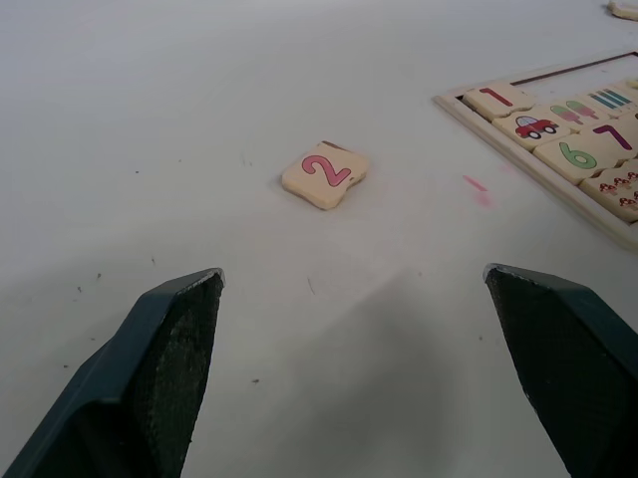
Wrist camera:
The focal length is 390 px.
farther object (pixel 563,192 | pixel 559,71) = pixel 559,71
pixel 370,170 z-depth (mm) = 180
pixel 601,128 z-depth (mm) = 214
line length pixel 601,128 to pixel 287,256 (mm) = 193
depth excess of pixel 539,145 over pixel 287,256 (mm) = 55
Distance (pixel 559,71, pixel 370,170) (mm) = 187
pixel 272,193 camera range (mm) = 164
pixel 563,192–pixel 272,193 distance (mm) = 134
